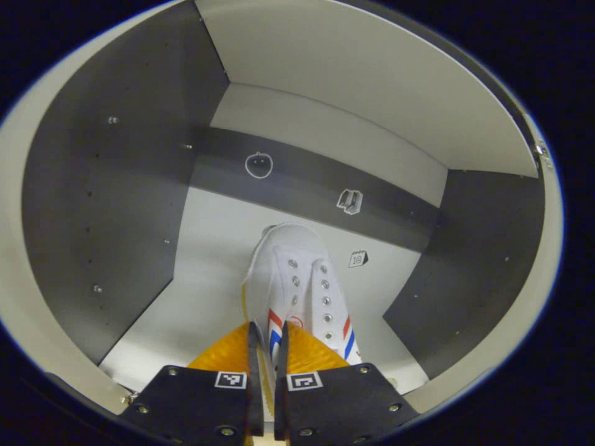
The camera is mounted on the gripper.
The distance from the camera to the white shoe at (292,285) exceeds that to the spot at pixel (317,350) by 6.7 cm.
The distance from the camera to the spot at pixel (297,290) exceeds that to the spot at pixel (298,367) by 8.2 cm.
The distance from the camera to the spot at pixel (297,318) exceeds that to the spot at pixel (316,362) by 6.3 cm.
